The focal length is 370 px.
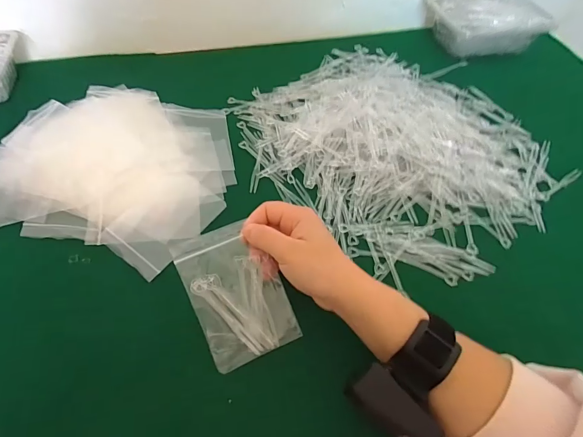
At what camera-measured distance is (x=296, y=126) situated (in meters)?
0.478

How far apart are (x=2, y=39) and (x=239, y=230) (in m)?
0.475

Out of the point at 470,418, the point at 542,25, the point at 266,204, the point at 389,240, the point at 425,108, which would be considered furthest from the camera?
the point at 542,25

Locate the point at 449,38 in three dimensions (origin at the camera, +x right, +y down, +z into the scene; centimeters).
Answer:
(25.5, -29.1, 61.0)

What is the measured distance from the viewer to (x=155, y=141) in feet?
1.483

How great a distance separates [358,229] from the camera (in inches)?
16.30

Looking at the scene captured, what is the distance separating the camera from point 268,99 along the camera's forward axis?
53.6 cm

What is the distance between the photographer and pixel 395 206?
43.2 centimetres

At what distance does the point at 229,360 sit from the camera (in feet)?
1.054

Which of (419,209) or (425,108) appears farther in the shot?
(425,108)

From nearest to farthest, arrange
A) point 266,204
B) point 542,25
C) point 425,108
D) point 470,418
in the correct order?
point 470,418
point 266,204
point 425,108
point 542,25

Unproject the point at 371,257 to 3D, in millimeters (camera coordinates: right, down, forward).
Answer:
(85, 42, 398)

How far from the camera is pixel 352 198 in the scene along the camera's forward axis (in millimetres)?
437

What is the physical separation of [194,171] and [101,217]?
4.58 inches

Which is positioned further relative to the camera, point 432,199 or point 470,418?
point 432,199

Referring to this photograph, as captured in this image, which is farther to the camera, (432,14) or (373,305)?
(432,14)

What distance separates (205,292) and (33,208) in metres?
0.233

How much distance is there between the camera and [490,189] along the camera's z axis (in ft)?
1.476

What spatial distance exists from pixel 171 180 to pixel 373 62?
0.379m

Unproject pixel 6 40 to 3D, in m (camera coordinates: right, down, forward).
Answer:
(-0.404, -0.252, 0.502)

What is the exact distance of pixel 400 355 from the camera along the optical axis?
0.288 metres

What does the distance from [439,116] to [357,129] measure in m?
0.119
